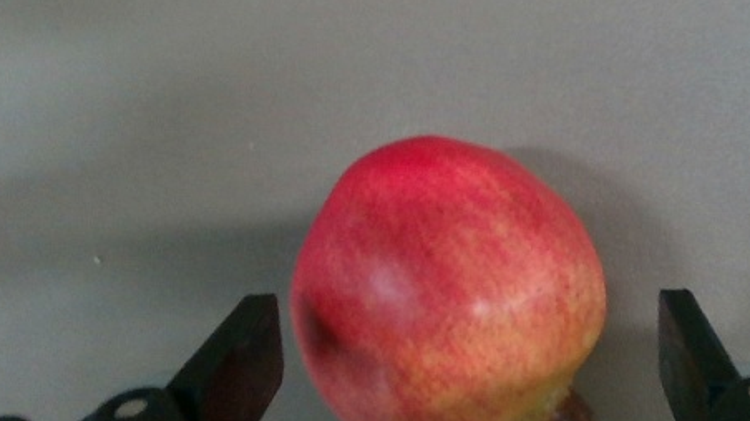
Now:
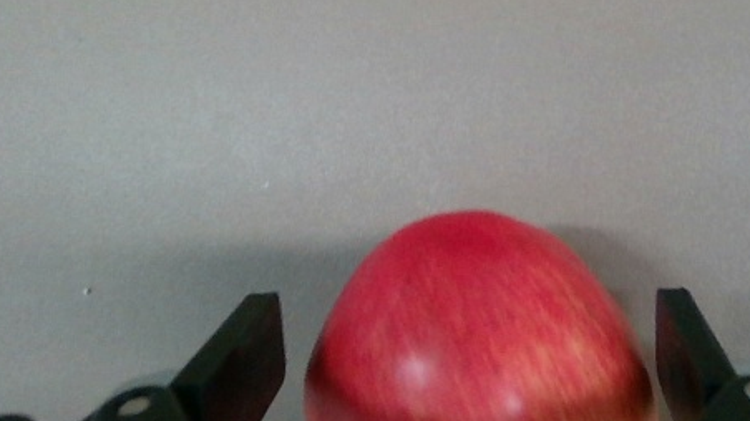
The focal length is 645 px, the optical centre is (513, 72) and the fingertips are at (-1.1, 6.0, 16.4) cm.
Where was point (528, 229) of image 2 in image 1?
[467, 146]
